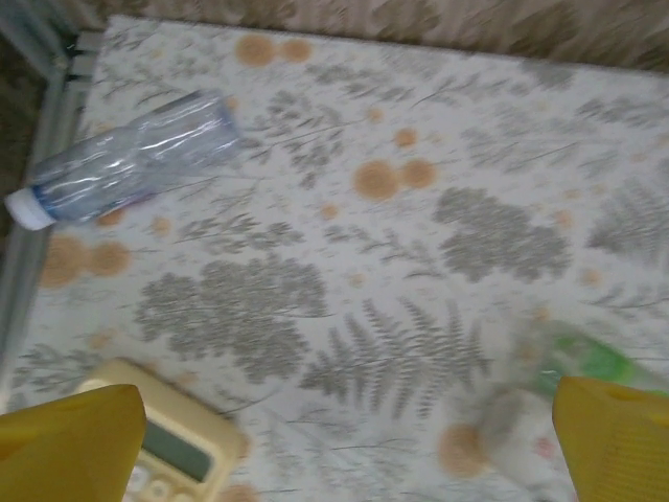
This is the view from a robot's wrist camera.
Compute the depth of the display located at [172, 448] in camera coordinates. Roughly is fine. 29 centimeters
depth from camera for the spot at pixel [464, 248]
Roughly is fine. 37 centimeters
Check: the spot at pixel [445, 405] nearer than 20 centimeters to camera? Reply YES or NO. NO
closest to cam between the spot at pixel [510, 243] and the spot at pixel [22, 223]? The spot at pixel [22, 223]
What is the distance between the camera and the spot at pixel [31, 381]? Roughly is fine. 31 centimeters
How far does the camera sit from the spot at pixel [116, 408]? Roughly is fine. 9 centimeters
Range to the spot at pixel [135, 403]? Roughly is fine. 9 centimeters
